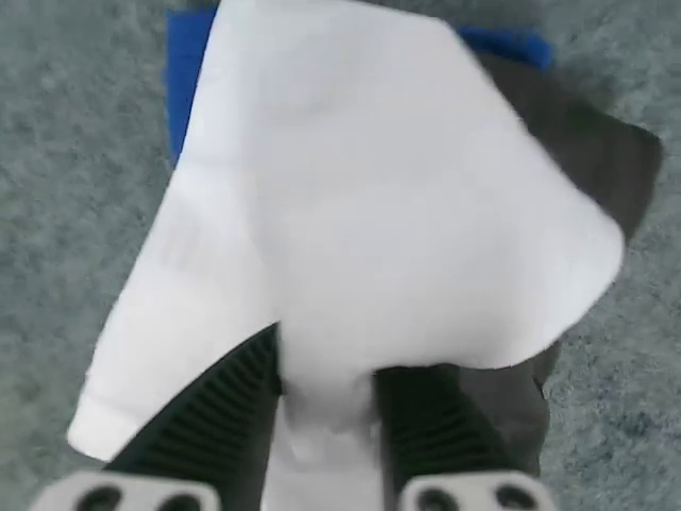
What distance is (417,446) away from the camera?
88 mm

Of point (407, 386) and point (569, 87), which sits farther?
point (569, 87)

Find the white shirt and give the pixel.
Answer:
[362, 193]

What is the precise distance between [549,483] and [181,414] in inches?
7.62

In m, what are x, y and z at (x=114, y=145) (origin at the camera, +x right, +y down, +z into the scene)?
(-0.096, -0.045, 0.196)

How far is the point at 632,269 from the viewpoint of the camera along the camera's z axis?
206 mm

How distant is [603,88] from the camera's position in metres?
0.19

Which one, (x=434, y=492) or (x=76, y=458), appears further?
(x=76, y=458)

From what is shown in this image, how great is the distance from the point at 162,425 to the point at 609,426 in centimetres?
20.4

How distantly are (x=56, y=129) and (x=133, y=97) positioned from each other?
0.112 feet

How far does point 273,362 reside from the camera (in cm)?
11.6

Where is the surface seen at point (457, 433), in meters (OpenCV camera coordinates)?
(0.020, 0.033, 0.091)

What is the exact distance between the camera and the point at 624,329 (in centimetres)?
21.0

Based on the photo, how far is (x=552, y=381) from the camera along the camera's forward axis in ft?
0.70

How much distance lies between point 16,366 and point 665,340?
0.930 ft

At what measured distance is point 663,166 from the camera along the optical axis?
199mm

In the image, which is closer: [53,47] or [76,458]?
[53,47]

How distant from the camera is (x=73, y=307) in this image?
20.5cm
